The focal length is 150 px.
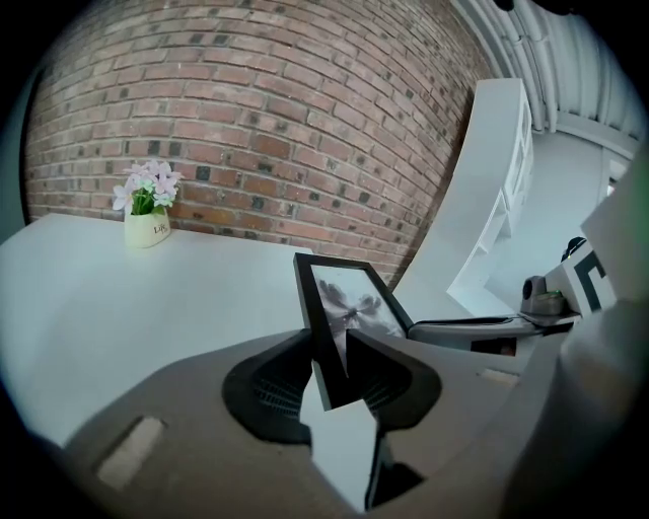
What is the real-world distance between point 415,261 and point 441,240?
170mm

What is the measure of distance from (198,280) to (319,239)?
411mm

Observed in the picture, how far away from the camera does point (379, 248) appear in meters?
0.709

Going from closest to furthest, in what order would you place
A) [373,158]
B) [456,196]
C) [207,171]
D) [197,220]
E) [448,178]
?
[207,171] < [197,220] < [373,158] < [456,196] < [448,178]

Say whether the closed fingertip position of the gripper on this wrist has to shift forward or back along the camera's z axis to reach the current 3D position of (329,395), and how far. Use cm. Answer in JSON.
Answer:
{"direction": "back", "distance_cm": 3.2}

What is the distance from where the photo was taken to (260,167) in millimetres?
378

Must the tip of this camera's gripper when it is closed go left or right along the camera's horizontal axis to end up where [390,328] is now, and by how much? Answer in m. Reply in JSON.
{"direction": "right", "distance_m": 0.051}

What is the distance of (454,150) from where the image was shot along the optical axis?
22.18 inches

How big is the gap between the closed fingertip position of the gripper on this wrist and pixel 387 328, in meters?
0.052

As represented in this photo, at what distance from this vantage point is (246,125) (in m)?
0.305

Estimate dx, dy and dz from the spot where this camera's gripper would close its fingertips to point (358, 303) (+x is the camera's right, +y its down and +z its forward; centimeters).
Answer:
(2.1, -1.0, 2.5)

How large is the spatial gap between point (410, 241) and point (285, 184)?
2.231ft

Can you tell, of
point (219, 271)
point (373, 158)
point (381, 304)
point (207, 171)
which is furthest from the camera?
point (373, 158)

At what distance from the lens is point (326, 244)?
592mm

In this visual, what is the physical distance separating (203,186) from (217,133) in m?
0.151

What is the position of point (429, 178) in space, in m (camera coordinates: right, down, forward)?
(0.485, -0.368, 0.602)

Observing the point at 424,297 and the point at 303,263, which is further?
the point at 424,297

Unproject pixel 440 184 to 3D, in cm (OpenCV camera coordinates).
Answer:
(58.9, -37.1, 64.6)

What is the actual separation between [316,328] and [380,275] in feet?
2.538

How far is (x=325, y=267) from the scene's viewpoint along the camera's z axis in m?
0.152

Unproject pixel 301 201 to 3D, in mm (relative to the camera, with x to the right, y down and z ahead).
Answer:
(-82, -178, 472)

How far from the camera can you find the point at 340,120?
37.6 centimetres

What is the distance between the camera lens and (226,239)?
397 mm

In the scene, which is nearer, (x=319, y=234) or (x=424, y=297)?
(x=319, y=234)

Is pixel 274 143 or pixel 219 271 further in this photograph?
pixel 274 143

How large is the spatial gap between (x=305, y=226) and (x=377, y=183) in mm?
315

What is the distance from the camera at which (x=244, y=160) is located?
353 millimetres
